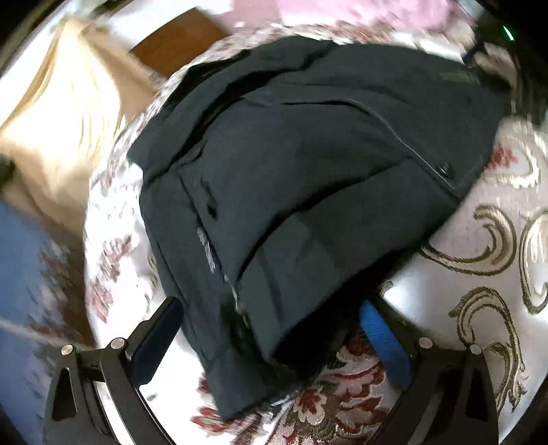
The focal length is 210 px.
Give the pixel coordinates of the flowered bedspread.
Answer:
(480, 240)

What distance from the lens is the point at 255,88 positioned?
301 mm

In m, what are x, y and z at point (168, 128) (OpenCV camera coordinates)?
(-0.201, -0.215, 0.340)

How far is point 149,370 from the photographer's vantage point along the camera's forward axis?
6.3cm

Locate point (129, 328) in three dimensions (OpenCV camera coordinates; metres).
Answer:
(-0.152, 0.097, 0.175)

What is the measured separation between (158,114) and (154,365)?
569 mm

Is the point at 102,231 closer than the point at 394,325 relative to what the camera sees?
No

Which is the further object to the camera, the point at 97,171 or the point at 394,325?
the point at 97,171

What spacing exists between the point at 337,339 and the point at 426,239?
0.07m

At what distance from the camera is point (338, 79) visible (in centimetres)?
19.4

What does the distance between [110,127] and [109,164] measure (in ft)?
2.00

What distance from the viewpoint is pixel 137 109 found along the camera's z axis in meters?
0.96

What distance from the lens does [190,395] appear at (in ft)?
0.38

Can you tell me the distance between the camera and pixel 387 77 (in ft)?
0.49

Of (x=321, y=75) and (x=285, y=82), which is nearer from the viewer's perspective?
(x=321, y=75)

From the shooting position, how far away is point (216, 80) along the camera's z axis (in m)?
0.30

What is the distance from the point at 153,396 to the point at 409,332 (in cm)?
19.6

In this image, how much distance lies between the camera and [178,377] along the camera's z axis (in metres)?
0.13
